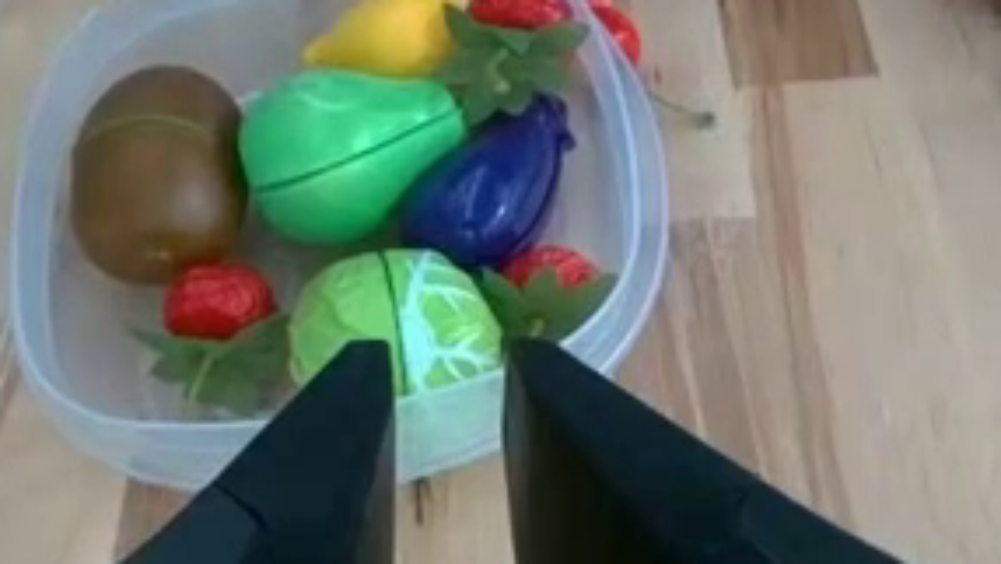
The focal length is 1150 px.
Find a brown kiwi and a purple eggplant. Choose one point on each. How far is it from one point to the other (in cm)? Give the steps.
Brown kiwi: pixel (155, 162), depth ~ 30.6 cm
Purple eggplant: pixel (488, 187), depth ~ 28.6 cm
Offset across the image ~ 8.7 cm
Depth offset = 30.6 - 28.6 = 2.0 cm
Straight-line distance = sqrt(offset across the image**2 + depth offset**2) = sqrt(8.7**2 + 2.0**2) = 8.9 cm
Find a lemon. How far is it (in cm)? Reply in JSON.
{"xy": [390, 29], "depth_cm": 31.2}
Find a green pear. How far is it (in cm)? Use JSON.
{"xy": [351, 159], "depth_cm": 29.1}
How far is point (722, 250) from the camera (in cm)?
32.0
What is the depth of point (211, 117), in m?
0.32
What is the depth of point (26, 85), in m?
0.41
